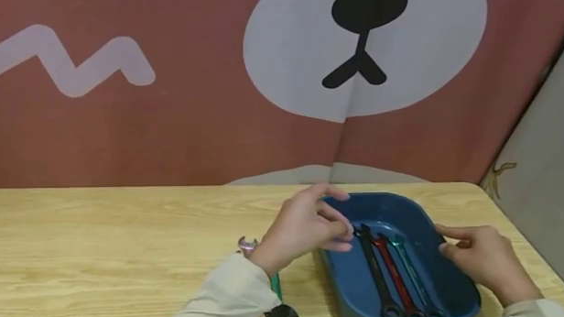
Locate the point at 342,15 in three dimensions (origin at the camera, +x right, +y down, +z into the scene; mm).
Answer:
(77, -208, 605)

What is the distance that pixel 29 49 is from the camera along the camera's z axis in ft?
1.834

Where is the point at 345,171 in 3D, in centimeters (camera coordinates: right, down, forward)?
(11.1, 2.6, 80.0)

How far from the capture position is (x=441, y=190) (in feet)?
2.691

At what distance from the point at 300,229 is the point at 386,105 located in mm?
336

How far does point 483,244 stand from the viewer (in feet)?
1.761

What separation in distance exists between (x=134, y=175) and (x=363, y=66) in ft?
1.352

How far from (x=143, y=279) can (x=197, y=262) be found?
0.272 feet

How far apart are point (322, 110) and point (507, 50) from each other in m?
0.261

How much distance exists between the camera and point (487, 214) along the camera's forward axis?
0.767 metres

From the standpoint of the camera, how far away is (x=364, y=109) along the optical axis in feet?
2.342

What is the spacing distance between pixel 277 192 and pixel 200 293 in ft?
1.210

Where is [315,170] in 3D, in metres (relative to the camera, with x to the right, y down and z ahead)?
(0.057, 0.024, 0.784)

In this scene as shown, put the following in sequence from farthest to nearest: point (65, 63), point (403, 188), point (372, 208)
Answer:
point (403, 188) > point (372, 208) > point (65, 63)

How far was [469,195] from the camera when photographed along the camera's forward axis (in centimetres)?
81.1

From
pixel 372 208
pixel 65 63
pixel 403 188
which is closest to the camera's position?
pixel 65 63

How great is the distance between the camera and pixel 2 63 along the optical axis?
56.3 centimetres

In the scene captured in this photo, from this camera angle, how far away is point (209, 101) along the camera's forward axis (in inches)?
25.49

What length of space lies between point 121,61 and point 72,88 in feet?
0.290

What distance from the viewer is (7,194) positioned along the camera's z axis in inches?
27.17

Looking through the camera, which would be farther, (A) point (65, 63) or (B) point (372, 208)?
(B) point (372, 208)

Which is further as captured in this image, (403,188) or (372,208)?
(403,188)

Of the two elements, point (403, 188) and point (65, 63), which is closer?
point (65, 63)
